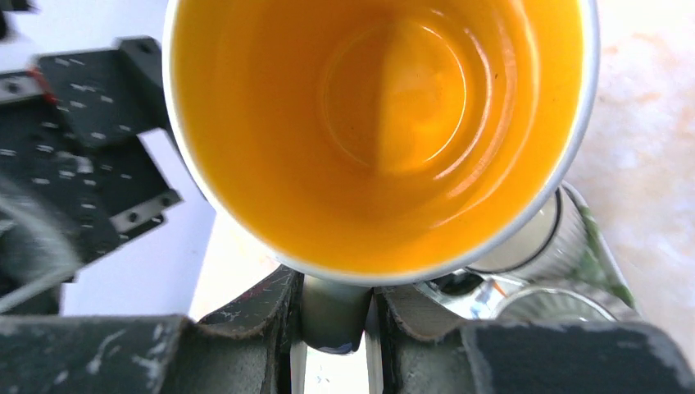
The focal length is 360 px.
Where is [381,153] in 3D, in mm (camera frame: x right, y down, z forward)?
(13, -18, 142)

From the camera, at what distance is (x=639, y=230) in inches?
10.37

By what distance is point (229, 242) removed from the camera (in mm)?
686

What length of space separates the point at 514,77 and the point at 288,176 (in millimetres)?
72

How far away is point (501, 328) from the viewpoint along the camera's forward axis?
1.32 inches

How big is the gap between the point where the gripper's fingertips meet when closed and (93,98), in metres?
0.152

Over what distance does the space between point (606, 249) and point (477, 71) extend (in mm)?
224

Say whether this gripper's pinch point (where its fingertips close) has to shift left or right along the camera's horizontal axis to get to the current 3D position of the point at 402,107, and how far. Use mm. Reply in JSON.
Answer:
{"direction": "right", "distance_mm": 25}

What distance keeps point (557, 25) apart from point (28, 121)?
0.219 meters

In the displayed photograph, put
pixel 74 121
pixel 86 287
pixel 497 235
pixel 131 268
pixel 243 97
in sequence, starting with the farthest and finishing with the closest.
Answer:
pixel 131 268 → pixel 86 287 → pixel 74 121 → pixel 243 97 → pixel 497 235

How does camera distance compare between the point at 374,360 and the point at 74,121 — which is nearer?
the point at 374,360

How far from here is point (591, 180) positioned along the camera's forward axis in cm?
29.4

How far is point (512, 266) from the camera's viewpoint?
0.734ft

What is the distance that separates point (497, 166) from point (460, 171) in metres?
0.017

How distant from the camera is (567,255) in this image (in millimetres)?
248

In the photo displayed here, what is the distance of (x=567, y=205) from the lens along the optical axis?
0.224 m

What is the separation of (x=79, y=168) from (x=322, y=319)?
0.506 feet

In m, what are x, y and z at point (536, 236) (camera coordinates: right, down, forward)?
(0.117, 0.023, 0.219)

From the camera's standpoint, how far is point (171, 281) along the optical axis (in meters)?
0.766

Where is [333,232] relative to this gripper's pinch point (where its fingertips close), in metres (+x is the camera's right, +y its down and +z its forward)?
(0.000, -0.011, -0.052)

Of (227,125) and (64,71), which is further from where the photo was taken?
(64,71)

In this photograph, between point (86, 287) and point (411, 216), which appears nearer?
point (411, 216)

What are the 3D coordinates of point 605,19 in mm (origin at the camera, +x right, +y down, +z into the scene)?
(234, -163, 318)

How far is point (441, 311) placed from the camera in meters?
0.078

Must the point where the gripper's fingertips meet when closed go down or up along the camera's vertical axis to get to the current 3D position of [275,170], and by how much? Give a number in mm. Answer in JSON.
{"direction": "up", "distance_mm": 30}

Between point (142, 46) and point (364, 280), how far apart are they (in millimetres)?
204

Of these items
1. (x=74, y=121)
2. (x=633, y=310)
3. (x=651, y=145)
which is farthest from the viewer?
(x=651, y=145)
